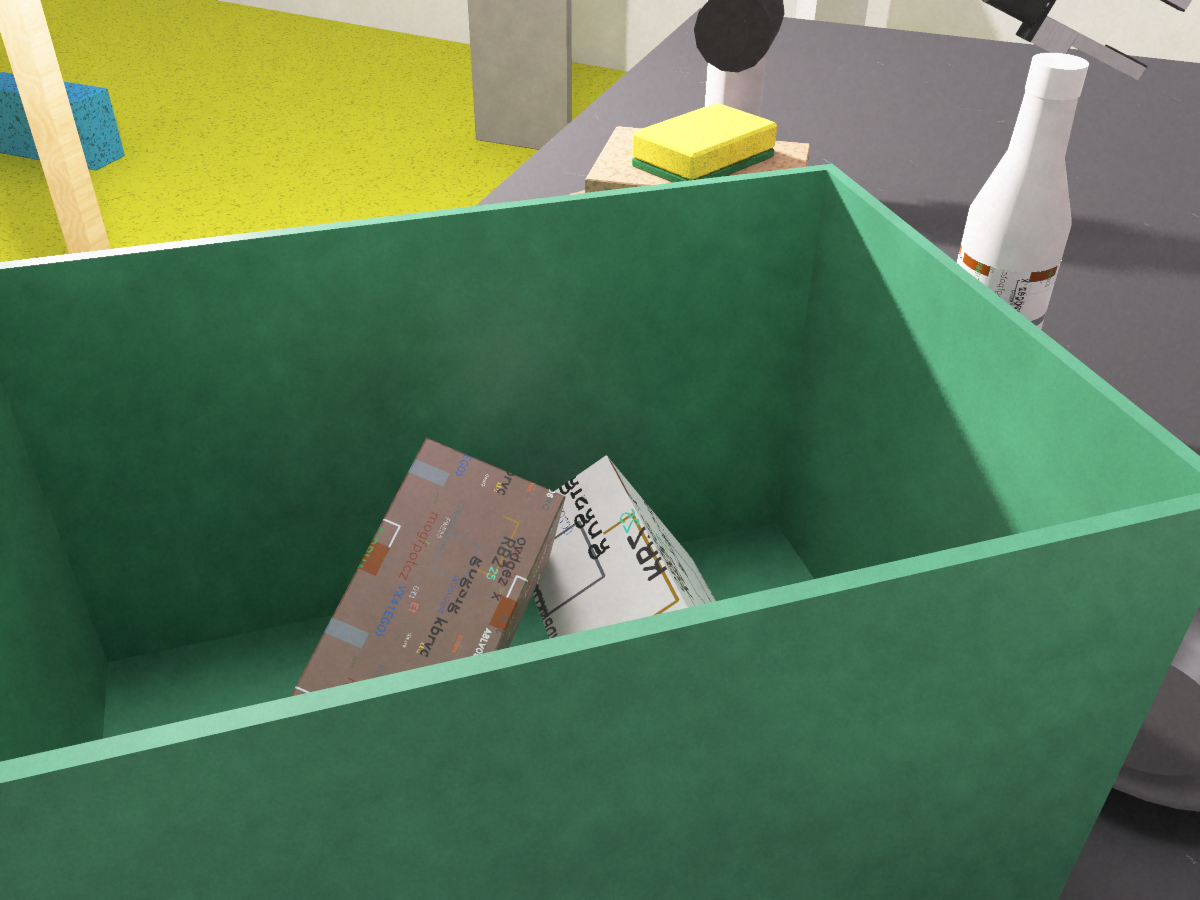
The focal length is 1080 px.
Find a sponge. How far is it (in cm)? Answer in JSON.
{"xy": [703, 144], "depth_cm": 69.5}
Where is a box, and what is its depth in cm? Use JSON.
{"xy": [439, 572], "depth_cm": 40.1}
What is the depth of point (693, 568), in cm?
54.0
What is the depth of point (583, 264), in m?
0.495
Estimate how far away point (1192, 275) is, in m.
0.899
